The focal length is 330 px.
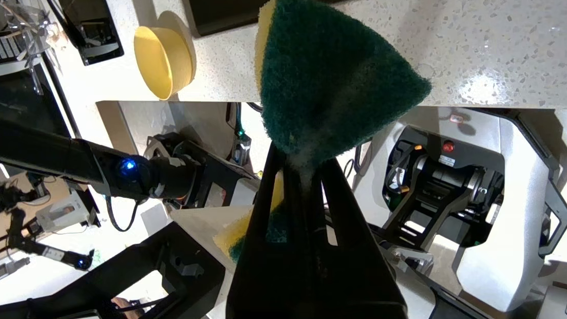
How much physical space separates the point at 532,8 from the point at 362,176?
979 mm

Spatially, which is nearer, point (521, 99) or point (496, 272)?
point (521, 99)

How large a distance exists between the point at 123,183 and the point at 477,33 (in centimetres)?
52.4

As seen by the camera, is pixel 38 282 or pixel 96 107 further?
pixel 38 282

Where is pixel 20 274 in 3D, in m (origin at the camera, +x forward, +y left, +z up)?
(2.698, 2.266, -0.991)

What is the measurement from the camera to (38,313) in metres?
0.258

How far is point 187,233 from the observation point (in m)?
0.335

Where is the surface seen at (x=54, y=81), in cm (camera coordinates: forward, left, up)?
(116.4, 84.7, 28.6)

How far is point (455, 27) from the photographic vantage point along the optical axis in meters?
0.260

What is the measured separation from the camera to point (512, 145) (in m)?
0.817

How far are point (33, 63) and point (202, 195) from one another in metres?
0.867

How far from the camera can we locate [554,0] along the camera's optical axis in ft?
0.713

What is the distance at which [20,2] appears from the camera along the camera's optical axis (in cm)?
98.1

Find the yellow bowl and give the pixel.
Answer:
(163, 61)

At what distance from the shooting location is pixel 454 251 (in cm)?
116.3

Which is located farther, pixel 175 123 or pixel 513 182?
pixel 175 123

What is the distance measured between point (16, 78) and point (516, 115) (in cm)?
151.4

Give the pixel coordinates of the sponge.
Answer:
[333,74]

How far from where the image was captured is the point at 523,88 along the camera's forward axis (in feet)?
0.809
